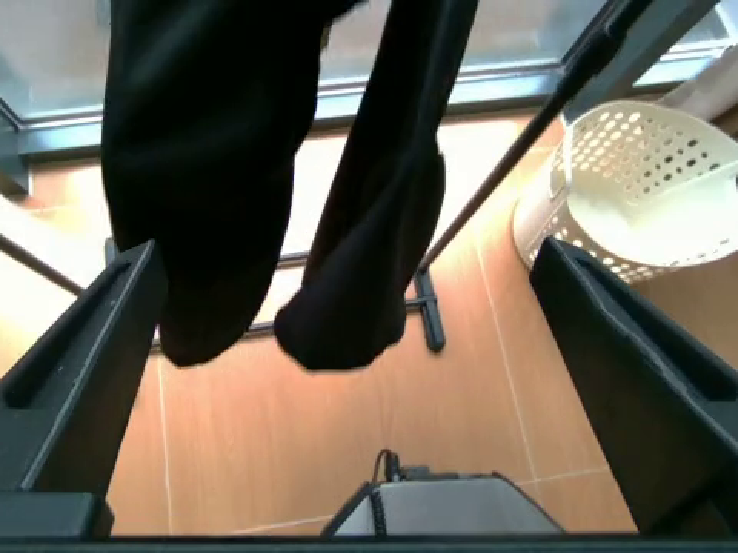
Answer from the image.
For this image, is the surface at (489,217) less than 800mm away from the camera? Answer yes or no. no
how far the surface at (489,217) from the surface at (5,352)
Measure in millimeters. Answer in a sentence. The distance is about 1277mm.
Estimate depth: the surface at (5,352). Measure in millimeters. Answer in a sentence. The surface at (5,352) sits about 1090mm away.
